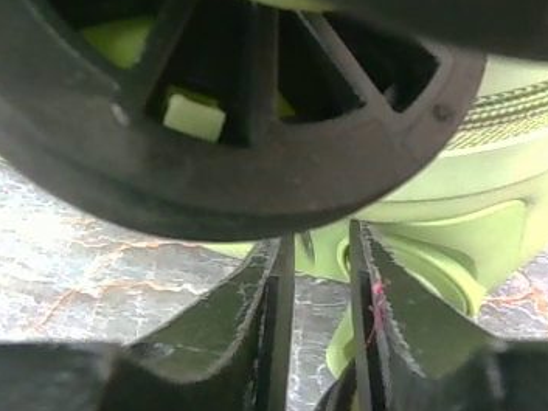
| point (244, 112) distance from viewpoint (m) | 0.071 |
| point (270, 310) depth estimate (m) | 0.118 |
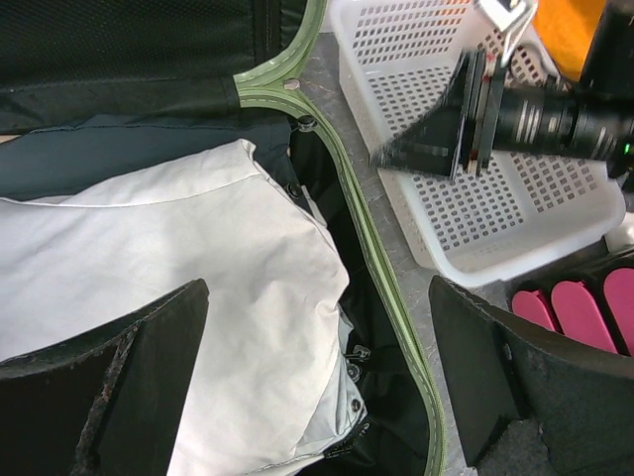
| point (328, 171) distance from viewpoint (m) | 0.360 |
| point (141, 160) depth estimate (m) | 0.302 |
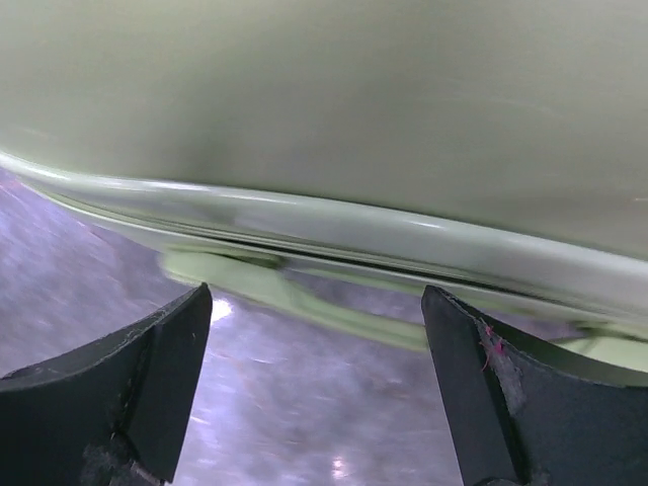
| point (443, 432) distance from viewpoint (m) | 0.217 |
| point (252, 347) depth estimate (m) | 0.224 |
